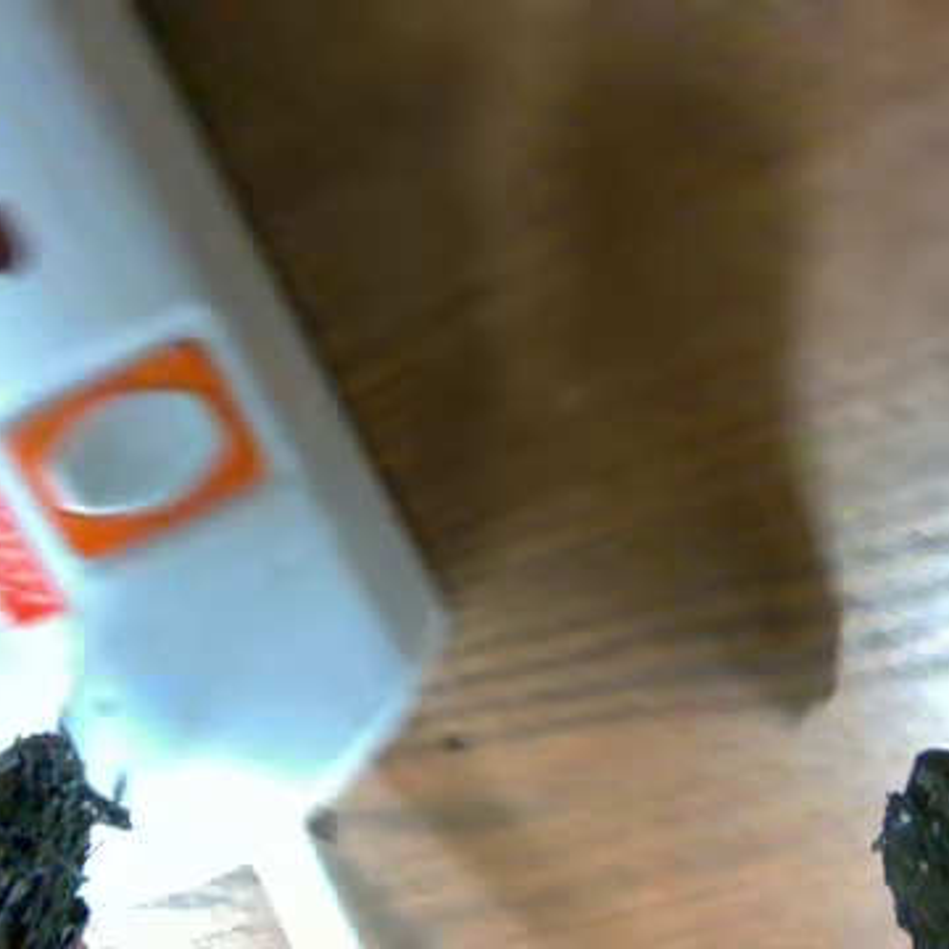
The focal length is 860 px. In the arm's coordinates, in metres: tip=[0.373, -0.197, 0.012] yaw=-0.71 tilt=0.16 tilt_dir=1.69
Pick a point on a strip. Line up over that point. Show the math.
Strip: at (3, 396)
Spot straight below the gripper: (515, 690)
Gap right in the picture ≈ -0.046 m
Gap up in the picture ≈ 0.044 m
Picture right, in the arm's axes = (cos(yaw), sin(yaw)) = (cos(-0.71), sin(-0.71)) = (0.758, -0.652)
Picture up, in the arm's axes = (-sin(yaw), cos(yaw)) = (0.652, 0.758)
Move = gap right × picture right + gap up × picture up = -0.046 × (0.758, -0.652) + 0.044 × (0.652, 0.758) = (-0.006, 0.063) m
New position = tip + move = (0.373, -0.197) + (-0.006, 0.063) = (0.367, -0.134) m
Distance to move = √((-0.006)² + 0.063²) = 0.063 m
Lined up already (within 0.02 m)? 0.063 ≥ 0.02, so no
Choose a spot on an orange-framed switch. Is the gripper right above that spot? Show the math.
Orange-framed switch: at (122, 454)
Spot straight below the gripper: (515, 690)
Gap right in the picture ≈ -0.035 m
Gap up in the picture ≈ 0.038 m
Picture right, in the arm's axes = (cos(yaw), sin(yaw)) = (cos(-0.71), sin(-0.71)) = (0.758, -0.652)
Picture up, in the arm's axes = (-sin(yaw), cos(yaw)) = (0.652, 0.758)
Move = gap right × picture right + gap up × picture up = -0.035 × (0.758, -0.652) + 0.038 × (0.652, 0.758) = (-0.002, 0.052) m
New position = tip + move = (0.373, -0.197) + (-0.002, 0.052) = (0.371, -0.145) m
Distance to move = √((-0.002)² + 0.052²) = 0.052 m
Lined up (within 0.02 m)? 0.052 ≥ 0.02, so no
